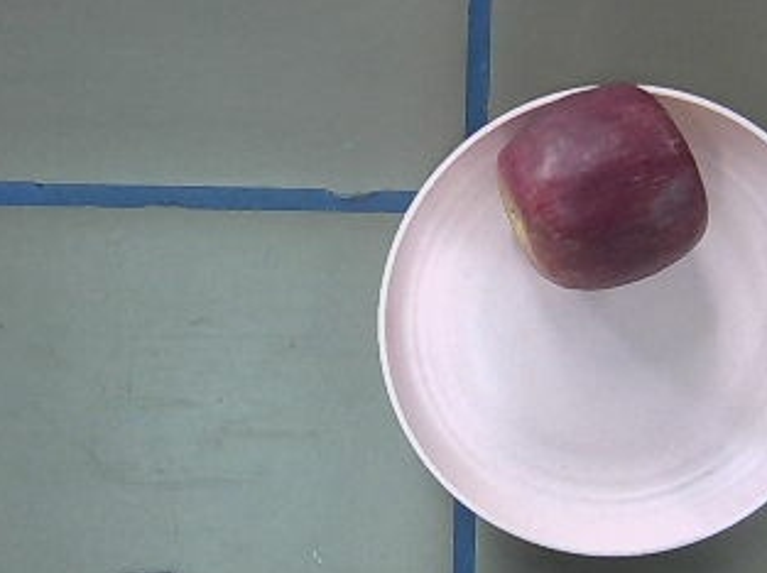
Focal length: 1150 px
Input: In the real world, how wide is the apple (centimeters)? Number only.
Output: 7.2
Input: Let me know the depth of the apple. (in centimeters) Number only.
Output: 41.5
Input: Need depth of the pale-pink plate from the camera. (in centimeters) Number only.
Output: 50.3
